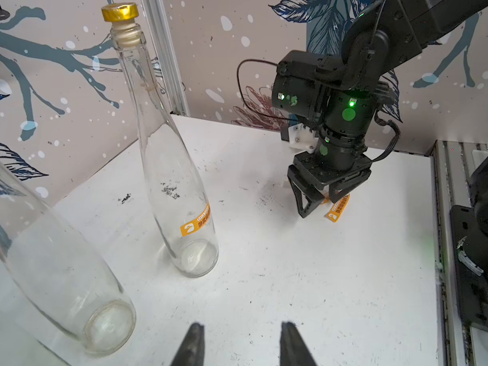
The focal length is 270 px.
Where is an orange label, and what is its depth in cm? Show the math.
Pixel: (196, 221)
Opposite edges: (182, 235), (210, 211)
Size in pixels = √((210 - 182)² + (235 - 211)²) = 37 px
True size ≈ 4.7 cm
Distance from the camera = focal length × true size / size in pixels = 270 × 4.7 / 37 = 34.3 cm
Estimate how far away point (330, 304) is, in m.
0.368
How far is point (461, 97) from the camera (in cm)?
53.6
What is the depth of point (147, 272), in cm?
43.5
